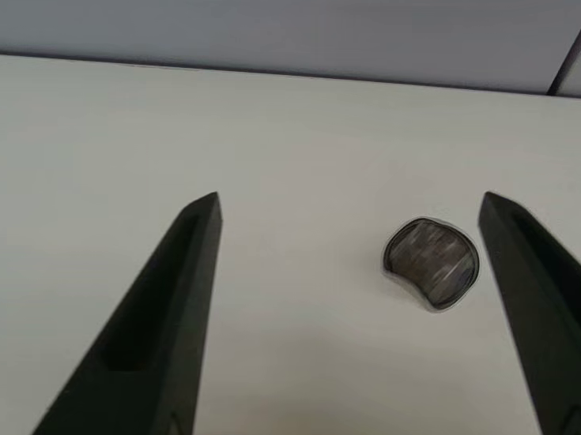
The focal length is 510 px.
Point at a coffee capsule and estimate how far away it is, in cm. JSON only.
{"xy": [431, 262], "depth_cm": 17.6}
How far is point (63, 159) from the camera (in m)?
0.244
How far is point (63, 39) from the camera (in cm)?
25.2
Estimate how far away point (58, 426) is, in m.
0.066
